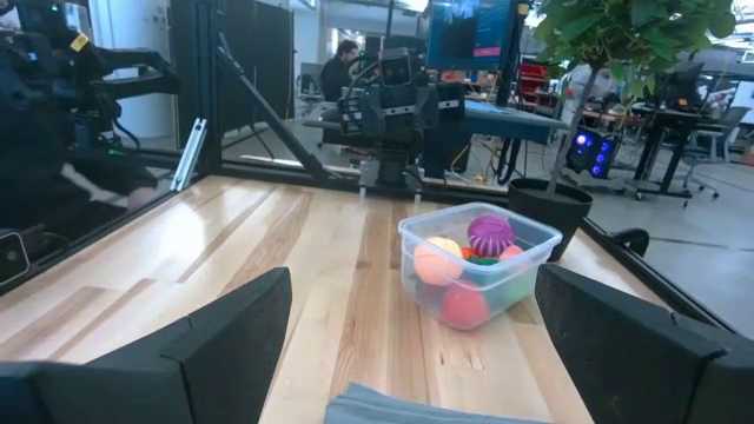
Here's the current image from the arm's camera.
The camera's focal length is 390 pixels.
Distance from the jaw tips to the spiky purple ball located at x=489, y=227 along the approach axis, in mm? Approx. 328 mm.
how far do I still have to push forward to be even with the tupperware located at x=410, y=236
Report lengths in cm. Approx. 25.6 cm.
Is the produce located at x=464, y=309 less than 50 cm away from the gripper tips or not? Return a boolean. True
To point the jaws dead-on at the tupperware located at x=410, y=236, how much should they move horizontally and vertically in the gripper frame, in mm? 21 mm to the right, 100 mm down.
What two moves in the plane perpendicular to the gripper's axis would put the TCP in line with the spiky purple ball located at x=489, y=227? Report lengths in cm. 12.2 cm to the right, 12.1 cm down.
